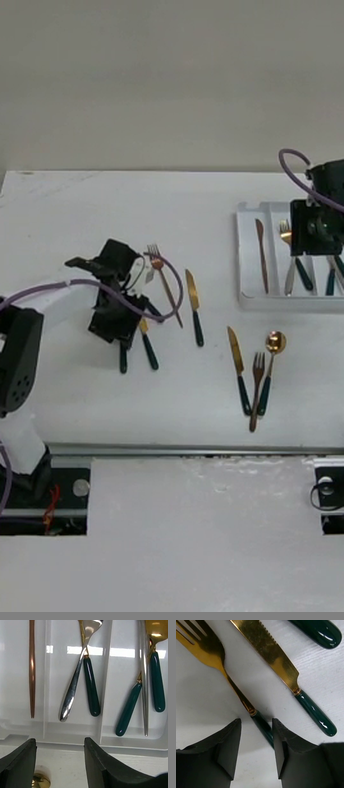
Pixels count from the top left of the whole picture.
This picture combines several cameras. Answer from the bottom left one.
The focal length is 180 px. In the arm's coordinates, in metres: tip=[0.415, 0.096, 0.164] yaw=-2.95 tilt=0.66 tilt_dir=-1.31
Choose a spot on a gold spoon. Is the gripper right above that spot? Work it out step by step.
Gold spoon: at (157, 675)
Where the gripper would land: (67, 712)
Gap right in the image ≈ 0.123 m
Gap up in the image ≈ 0.053 m
Image right, in the arm's axes = (cos(yaw), sin(yaw)) = (cos(-2.95), sin(-2.95)) = (-0.982, -0.190)
Image up, in the arm's axes = (-sin(yaw), cos(yaw)) = (0.190, -0.982)
Move = gap right × image right + gap up × image up = 0.123 × (-0.982, -0.190) + 0.053 × (0.190, -0.982) = (-0.111, -0.075) m
New position = tip + move = (0.415, 0.096) + (-0.111, -0.075) = (0.304, 0.021) m
Distance to move = √((-0.111)² + (-0.075)²) = 0.134 m
Lined up (within 0.02 m)? 0.134 ≥ 0.02, so no
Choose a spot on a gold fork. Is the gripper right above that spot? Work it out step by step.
Gold fork: at (90, 685)
Where the gripper would land: (67, 712)
Gap right in the image ≈ 0.033 m
Gap up in the image ≈ 0.041 m
Image right, in the arm's axes = (cos(yaw), sin(yaw)) = (cos(-2.95), sin(-2.95)) = (-0.982, -0.190)
Image up, in the arm's axes = (-sin(yaw), cos(yaw)) = (0.190, -0.982)
Move = gap right × image right + gap up × image up = 0.033 × (-0.982, -0.190) + 0.041 × (0.190, -0.982) = (-0.025, -0.047) m
New position = tip + move = (0.415, 0.096) + (-0.025, -0.047) = (0.390, 0.049) m
Distance to move = √((-0.025)² + (-0.047)²) = 0.053 m
Lined up (within 0.02 m)? 0.053 ≥ 0.02, so no
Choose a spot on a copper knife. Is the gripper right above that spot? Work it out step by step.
Copper knife: at (31, 662)
Where the gripper would land: (67, 712)
Gap right in the image ≈ -0.050 m
Gap up in the image ≈ 0.075 m
Image right, in the arm's axes = (cos(yaw), sin(yaw)) = (cos(-2.95), sin(-2.95)) = (-0.982, -0.190)
Image up, in the arm's axes = (-sin(yaw), cos(yaw)) = (0.190, -0.982)
Move = gap right × image right + gap up × image up = -0.050 × (-0.982, -0.190) + 0.075 × (0.190, -0.982) = (0.063, -0.064) m
New position = tip + move = (0.415, 0.096) + (0.063, -0.064) = (0.478, 0.032) m
Distance to move = √(0.063² + (-0.064)²) = 0.090 m
Lined up (within 0.02 m)? 0.090 ≥ 0.02, so no
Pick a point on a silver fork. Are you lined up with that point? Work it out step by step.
Silver fork: at (76, 675)
Where the gripper would land: (67, 712)
Gap right in the image ≈ 0.014 m
Gap up in the image ≈ 0.054 m
Image right, in the arm's axes = (cos(yaw), sin(yaw)) = (cos(-2.95), sin(-2.95)) = (-0.982, -0.190)
Image up, in the arm's axes = (-sin(yaw), cos(yaw)) = (0.190, -0.982)
Move = gap right × image right + gap up × image up = 0.014 × (-0.982, -0.190) + 0.054 × (0.190, -0.982) = (-0.003, -0.056) m
New position = tip + move = (0.415, 0.096) + (-0.003, -0.056) = (0.412, 0.040) m
Distance to move = √((-0.003)² + (-0.056)²) = 0.056 m
Lined up (within 0.02 m)? 0.056 ≥ 0.02, so no
